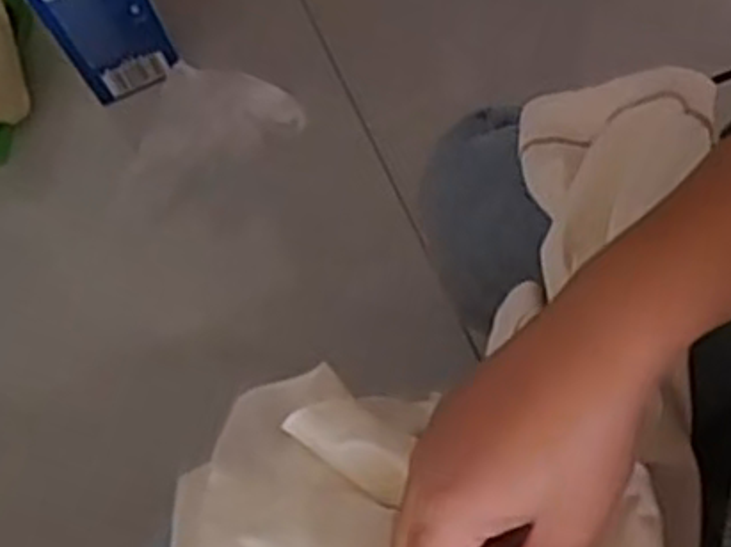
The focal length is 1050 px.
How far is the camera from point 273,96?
1.275m

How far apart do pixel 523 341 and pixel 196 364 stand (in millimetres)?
874

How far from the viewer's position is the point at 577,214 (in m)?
0.548

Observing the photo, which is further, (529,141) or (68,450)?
(68,450)

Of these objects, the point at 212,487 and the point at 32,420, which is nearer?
the point at 212,487

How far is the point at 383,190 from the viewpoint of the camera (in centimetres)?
127.6

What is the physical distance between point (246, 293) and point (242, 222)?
0.270ft

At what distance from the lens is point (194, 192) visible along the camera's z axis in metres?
1.240

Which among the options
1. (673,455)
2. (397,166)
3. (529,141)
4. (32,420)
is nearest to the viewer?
(673,455)

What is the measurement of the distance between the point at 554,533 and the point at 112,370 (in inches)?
34.60

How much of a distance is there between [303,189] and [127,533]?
0.429m

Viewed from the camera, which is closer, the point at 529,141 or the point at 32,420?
the point at 529,141

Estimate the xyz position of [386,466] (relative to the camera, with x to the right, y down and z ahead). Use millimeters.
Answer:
(10, 83, 462)

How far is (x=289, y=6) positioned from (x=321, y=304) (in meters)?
0.440

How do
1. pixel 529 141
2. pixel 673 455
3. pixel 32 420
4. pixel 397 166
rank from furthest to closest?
1. pixel 397 166
2. pixel 32 420
3. pixel 529 141
4. pixel 673 455

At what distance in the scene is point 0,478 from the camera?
3.697 feet

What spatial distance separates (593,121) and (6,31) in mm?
848

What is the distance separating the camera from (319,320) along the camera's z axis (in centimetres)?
123.6

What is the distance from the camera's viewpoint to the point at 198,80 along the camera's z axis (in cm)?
127.7

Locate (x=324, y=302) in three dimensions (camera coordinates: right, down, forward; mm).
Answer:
(-46, 33, 1241)

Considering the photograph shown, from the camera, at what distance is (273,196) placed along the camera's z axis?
1261 mm

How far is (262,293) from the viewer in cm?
123.9

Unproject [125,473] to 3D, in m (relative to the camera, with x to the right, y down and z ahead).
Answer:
(-0.255, 0.213, 1.172)
